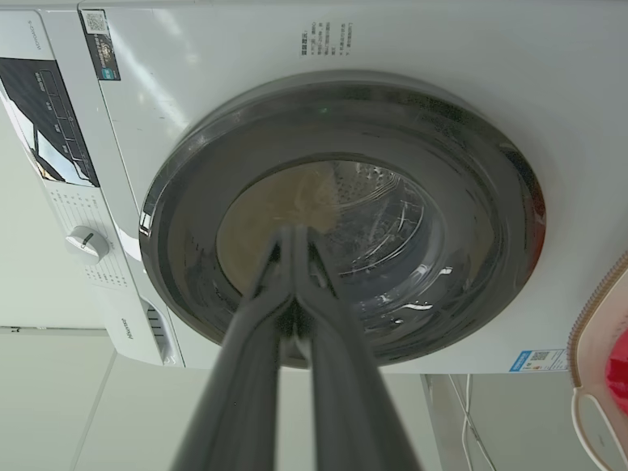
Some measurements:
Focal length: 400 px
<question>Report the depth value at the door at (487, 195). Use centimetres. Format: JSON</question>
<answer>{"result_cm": 43.3}</answer>
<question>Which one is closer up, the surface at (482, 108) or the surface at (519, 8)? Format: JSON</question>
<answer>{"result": "surface at (519, 8)"}</answer>
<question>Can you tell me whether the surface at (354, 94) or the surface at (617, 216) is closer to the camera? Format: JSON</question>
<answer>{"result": "surface at (354, 94)"}</answer>
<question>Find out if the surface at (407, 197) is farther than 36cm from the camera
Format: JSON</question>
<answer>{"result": true}</answer>
